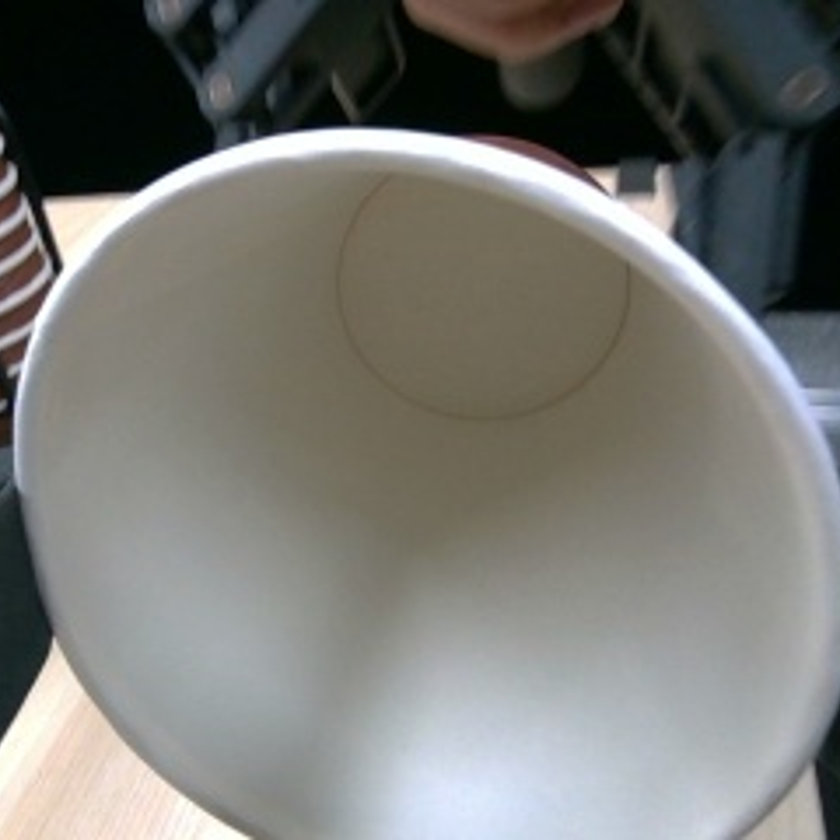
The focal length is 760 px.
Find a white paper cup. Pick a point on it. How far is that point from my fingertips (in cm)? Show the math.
Where the fingertips would meet: at (383, 471), depth: about 11.4 cm
White paper cup: at (414, 418), depth: about 14.1 cm
Ahead = object depth - fingertip depth = 14.1 - 11.4 = 2.7 cm
Right of the fingertips: about 0.8 cm
Down from the fingertips: about -0.8 cm
Distance = sqrt(ahead^2 + right^2 + down^2) = sqrt(2.7^2 + 0.8^2 + (-0.8)^2) = 2.9 cm
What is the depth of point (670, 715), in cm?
8.0
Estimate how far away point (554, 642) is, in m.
0.10
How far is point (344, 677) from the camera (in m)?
0.10
